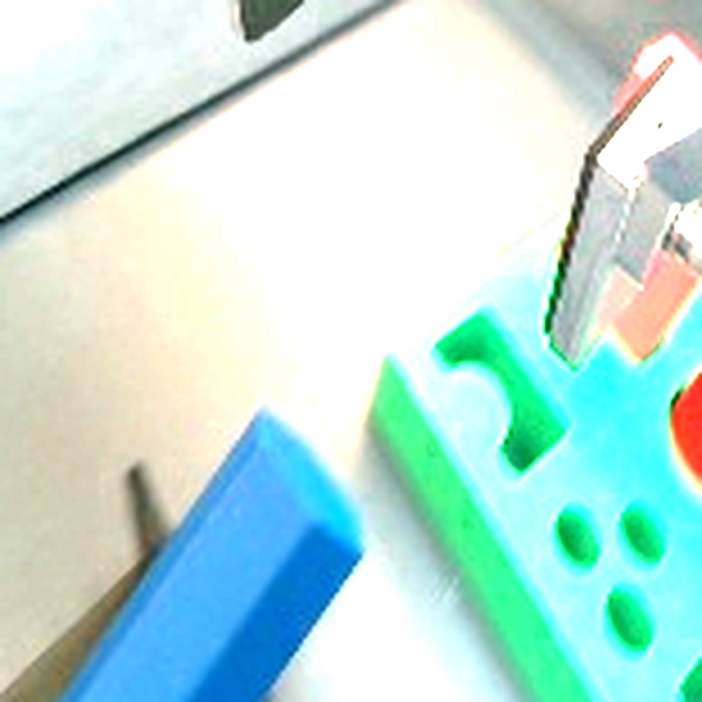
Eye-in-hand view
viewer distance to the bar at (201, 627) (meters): 0.22
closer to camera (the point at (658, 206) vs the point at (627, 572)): point at (658, 206)
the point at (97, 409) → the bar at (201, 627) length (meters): 0.16
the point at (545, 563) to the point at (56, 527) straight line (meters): 0.22
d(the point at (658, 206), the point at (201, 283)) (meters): 0.32
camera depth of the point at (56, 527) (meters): 0.33
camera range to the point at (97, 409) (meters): 0.35
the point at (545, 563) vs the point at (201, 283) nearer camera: point at (545, 563)
